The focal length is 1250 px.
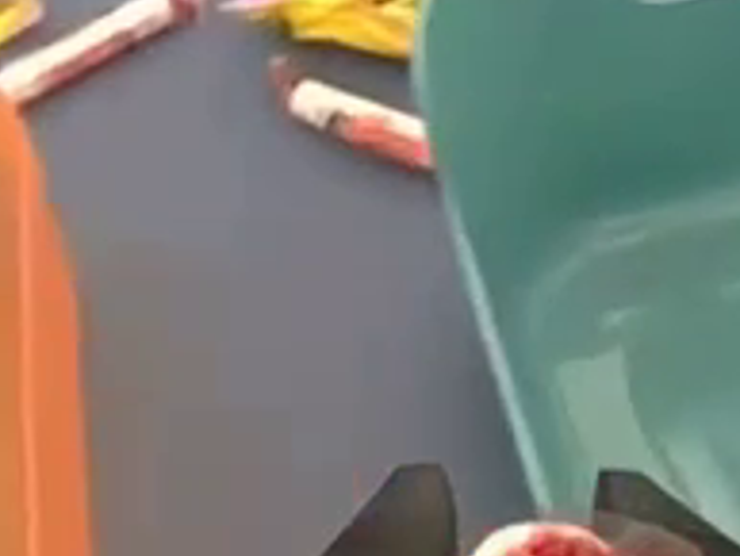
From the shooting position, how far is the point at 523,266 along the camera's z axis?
348 mm

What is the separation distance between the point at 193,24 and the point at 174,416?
14.3 centimetres

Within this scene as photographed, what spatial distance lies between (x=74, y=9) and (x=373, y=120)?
0.398ft

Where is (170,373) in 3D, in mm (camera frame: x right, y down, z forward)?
(-56, 27, 356)

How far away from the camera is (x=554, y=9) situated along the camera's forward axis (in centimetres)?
29.2

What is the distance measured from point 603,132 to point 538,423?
0.08m

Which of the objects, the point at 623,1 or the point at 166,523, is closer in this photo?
the point at 623,1

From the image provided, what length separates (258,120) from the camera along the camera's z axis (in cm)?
39.8

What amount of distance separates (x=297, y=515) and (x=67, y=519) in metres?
0.06

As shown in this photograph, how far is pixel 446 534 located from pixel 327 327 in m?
0.27

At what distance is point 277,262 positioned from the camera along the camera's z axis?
37.1 cm

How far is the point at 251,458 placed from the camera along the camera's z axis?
1.117 feet

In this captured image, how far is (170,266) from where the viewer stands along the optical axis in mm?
374

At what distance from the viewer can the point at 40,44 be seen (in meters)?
0.42

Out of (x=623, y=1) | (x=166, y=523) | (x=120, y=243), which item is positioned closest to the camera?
(x=623, y=1)

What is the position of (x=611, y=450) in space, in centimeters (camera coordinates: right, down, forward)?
(6.5, 4.6, 32.9)

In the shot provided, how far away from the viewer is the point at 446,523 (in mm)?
93

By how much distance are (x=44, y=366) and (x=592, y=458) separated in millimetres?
142

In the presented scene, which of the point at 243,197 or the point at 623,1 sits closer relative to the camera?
the point at 623,1

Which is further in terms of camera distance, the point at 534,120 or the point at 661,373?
the point at 661,373

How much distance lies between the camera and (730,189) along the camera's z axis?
1.174 feet

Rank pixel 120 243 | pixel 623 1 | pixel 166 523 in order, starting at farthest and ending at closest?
pixel 120 243, pixel 166 523, pixel 623 1

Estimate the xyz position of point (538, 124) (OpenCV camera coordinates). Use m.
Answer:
(0.043, -0.039, 0.315)
